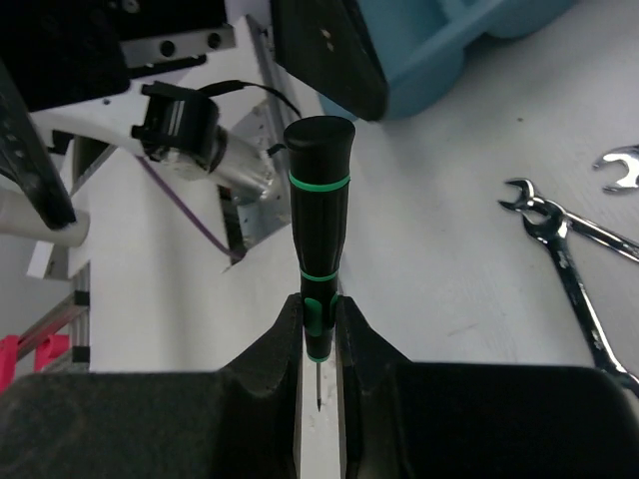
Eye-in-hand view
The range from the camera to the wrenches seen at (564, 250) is 29.5 centimetres.
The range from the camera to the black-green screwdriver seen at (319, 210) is 10.6 centimetres.
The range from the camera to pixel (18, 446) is 3.1 centimetres.
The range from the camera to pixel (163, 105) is 38.3 centimetres.
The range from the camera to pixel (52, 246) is 95.9 centimetres.
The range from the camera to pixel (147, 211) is 68.3 centimetres.
